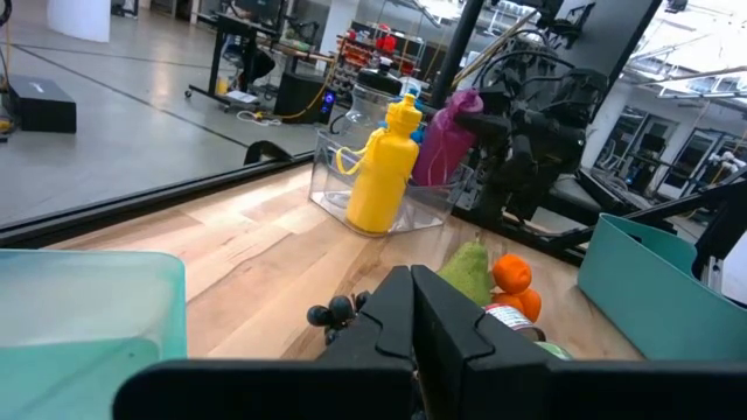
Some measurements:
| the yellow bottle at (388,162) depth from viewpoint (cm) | 49 |
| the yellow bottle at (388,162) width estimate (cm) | 7 |
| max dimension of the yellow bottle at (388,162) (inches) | 8 |
